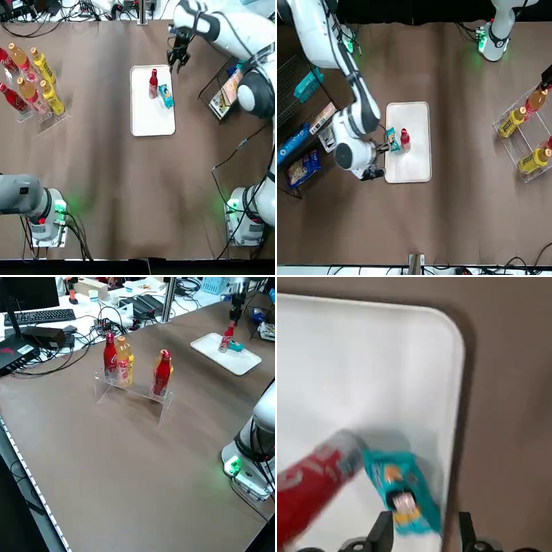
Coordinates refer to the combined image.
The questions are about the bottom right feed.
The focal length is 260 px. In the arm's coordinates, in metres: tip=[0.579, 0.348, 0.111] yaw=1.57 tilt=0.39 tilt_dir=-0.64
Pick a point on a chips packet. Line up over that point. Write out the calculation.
Chips packet: pixel (401, 492)
Where the gripper would land: (458, 444)
Error right in the image ≈ -0.048 m
Error up in the image ≈ -0.039 m
Image right, in the arm's axes = (cos(yaw), sin(yaw)) = (cos(1.57), sin(1.57)) = (0.001, 1.000)
Image up, in the arm's axes = (-sin(yaw), cos(yaw)) = (-1.000, 0.001)
Move = error right · image right + error up · image up = -0.048 · (0.001, 1.000) + (-0.039) · (-1.000, 0.001) = (0.039, -0.048) m
Target = tip + move = (0.579, 0.348) + (0.039, -0.048) = (0.618, 0.300) m
Length of the move = √(0.039² + (-0.048)²) = 0.062 m
Lined up to begin with (within 0.02 m)? 0.062 ≥ 0.02, so no
